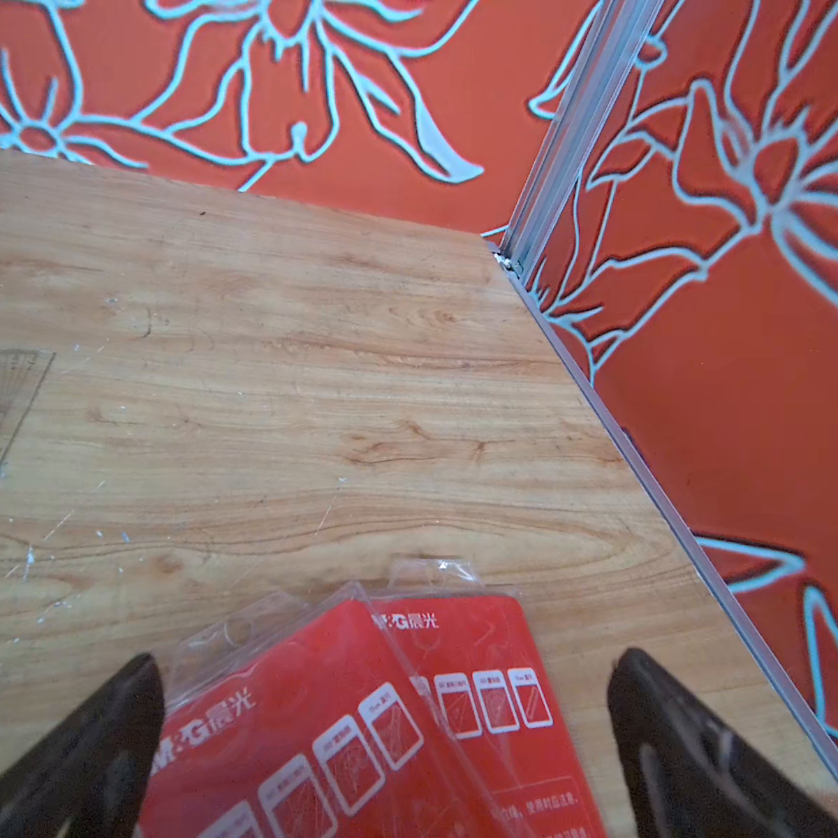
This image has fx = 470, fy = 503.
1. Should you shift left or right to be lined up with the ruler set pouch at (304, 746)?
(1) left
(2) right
1
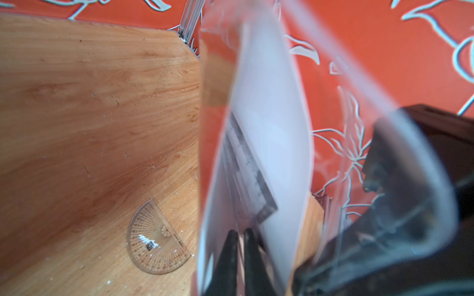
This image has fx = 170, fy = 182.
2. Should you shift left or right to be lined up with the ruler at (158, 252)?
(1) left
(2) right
1
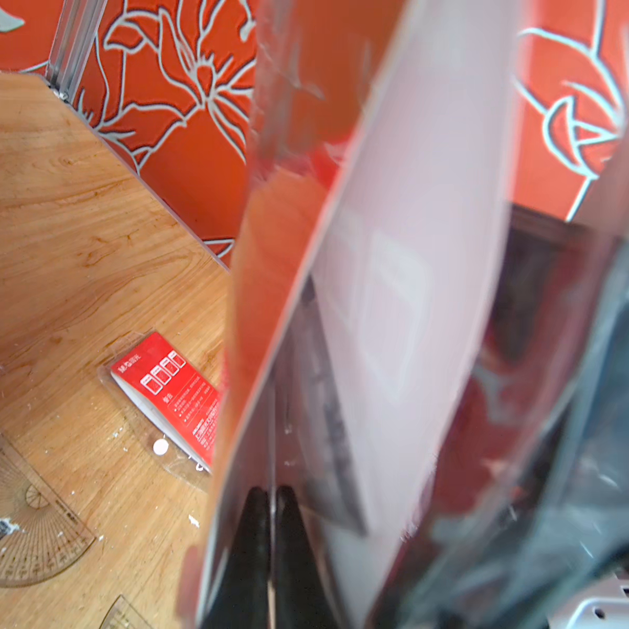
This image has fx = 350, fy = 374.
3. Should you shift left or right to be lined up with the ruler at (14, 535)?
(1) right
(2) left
2
